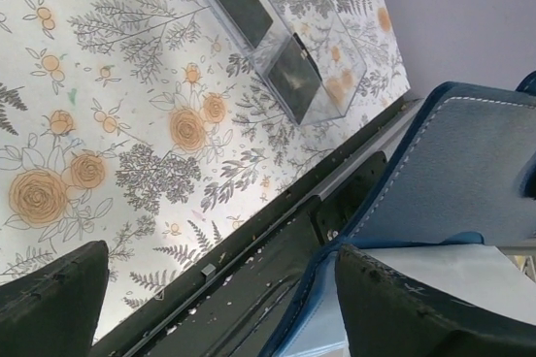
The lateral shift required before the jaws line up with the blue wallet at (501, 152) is 3.6 in to the right.
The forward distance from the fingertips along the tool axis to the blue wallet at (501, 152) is 0.6 in.
